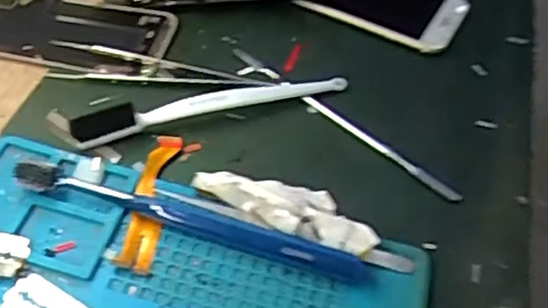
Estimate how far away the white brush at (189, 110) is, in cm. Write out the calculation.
Edge pixels: (73, 138), (343, 78)
Real span parallel to the image plane ≈ 16.8 cm
Apparent span = √((343 - 73)² + (138 - 78)²) = 277 px
Focal length ≈ 670 px
Distance = focal length · real span / apparent span = 670 · 16.8 / 277 = 40.6 cm
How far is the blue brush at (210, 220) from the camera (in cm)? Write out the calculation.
Edge pixels: (14, 165), (365, 269)
Real span parallel to the image plane ≈ 18.9 cm
Apparent span = √((365 - 14)² + (269 - 165)²) = 366 px
Distance = focal length · real span / apparent span = 670 · 18.9 / 366 = 34.6 cm
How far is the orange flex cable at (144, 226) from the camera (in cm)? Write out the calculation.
Edge pixels: (170, 136), (131, 269)
Real span parallel to the image plane ≈ 7.5 cm
Apparent span = √((170 - 131)² + (269 - 136)²) = 139 px
Distance = focal length · real span / apparent span = 670 · 7.5 / 139 = 36.2 cm
